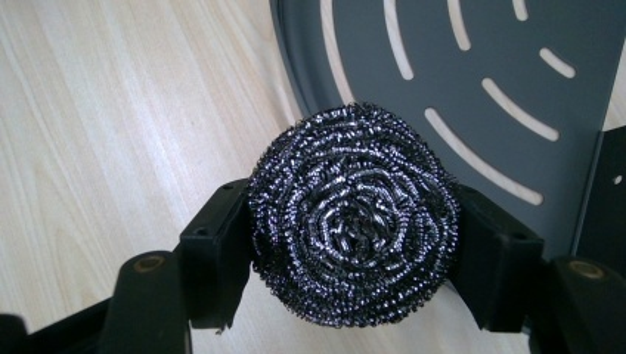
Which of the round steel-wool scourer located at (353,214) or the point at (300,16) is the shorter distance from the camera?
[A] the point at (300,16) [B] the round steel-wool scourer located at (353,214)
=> B
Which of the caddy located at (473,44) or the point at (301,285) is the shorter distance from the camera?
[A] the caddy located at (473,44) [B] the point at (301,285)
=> B
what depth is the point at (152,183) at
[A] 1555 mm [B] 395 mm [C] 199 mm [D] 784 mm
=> C
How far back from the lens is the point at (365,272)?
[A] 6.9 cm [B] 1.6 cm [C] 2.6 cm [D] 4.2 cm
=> A
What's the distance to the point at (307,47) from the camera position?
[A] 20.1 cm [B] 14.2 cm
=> A
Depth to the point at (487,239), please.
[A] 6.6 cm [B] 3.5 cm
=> A
